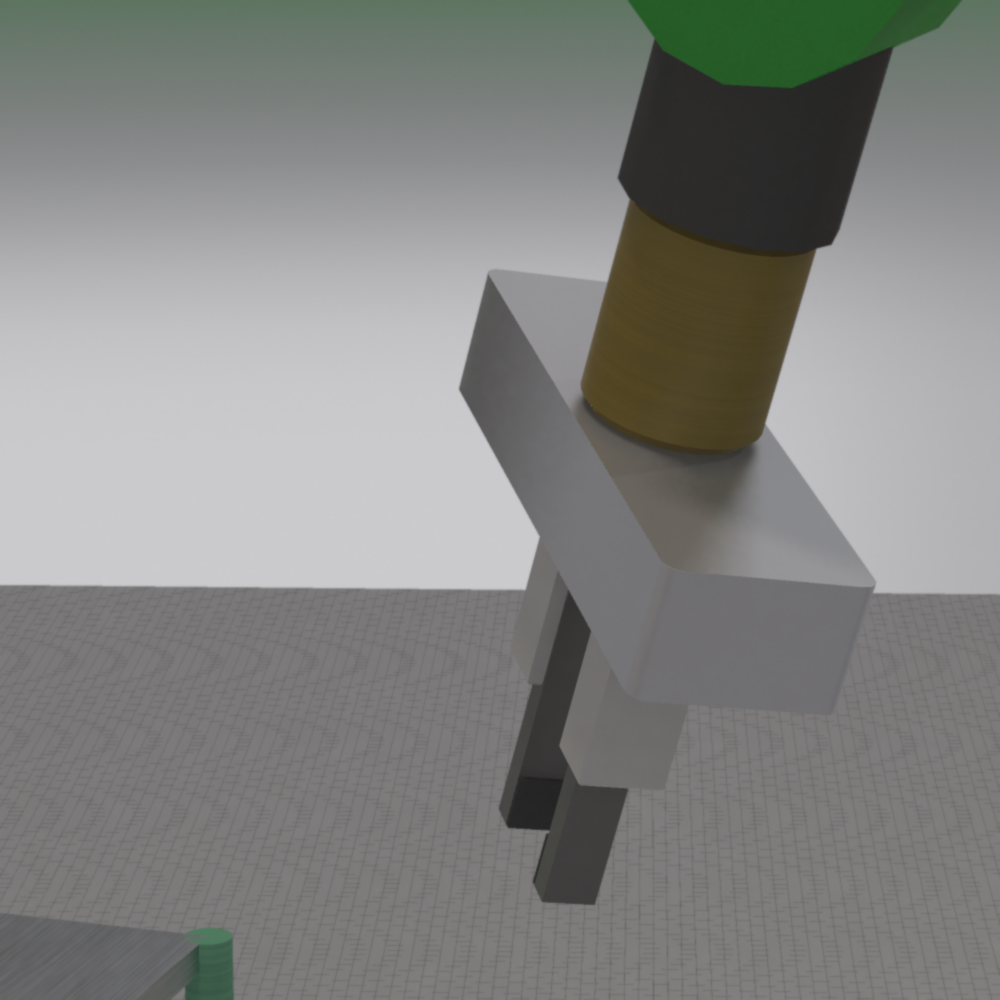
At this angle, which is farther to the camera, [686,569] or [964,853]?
[964,853]

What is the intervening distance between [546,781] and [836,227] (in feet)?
0.571

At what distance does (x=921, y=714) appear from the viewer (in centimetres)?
466.4

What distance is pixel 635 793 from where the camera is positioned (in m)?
4.336

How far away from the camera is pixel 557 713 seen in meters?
0.886

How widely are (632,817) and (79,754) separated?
744 millimetres

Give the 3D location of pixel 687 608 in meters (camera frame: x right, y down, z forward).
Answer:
(0.041, 0.024, 0.767)

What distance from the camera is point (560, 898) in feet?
2.853

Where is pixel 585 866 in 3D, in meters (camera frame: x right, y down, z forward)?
(0.021, 0.090, 0.867)

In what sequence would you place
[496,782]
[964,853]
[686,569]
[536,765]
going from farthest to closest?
[496,782] → [964,853] → [536,765] → [686,569]

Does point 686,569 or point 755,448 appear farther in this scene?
point 755,448

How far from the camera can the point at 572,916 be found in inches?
153.80

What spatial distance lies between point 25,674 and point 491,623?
0.696m

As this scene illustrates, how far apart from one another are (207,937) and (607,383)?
1.496 ft

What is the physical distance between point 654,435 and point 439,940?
3.060 metres

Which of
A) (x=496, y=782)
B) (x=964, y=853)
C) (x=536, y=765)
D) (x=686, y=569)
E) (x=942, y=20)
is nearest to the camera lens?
(x=686, y=569)

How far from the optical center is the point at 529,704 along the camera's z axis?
0.890m

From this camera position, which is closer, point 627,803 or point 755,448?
point 755,448

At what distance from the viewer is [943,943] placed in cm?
382.2

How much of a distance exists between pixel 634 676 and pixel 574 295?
14.9cm

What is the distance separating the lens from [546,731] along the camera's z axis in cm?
88.8

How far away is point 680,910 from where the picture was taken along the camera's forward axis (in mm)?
3925

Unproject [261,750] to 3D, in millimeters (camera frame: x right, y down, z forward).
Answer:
(-306, 322, 4511)
